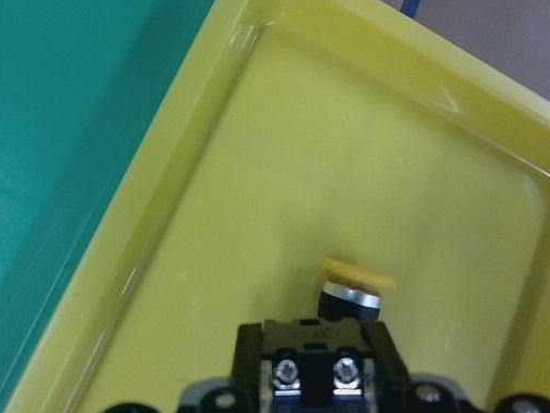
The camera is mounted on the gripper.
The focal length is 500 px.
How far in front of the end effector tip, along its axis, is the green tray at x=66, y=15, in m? The forward distance from the fingertips along the gripper's axis to the green tray at x=66, y=15 is 0.096 m.
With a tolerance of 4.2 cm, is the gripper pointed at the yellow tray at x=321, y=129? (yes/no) no
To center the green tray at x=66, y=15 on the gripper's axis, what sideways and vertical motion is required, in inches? The sideways and vertical offset from the gripper's axis to the green tray at x=66, y=15 is 4.4 in left and 4.8 in up.
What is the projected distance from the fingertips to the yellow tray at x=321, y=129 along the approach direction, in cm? The forward offset of the yellow tray at x=321, y=129 from the gripper's fingertips along the gripper's pointing direction is 11.6 cm.
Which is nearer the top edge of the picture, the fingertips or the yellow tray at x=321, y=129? The yellow tray at x=321, y=129 is nearer the top of the picture than the fingertips.
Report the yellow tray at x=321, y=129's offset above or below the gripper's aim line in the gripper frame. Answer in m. In the gripper's frame, the vertical correction needed to align with the yellow tray at x=321, y=129 is 0.068 m up.
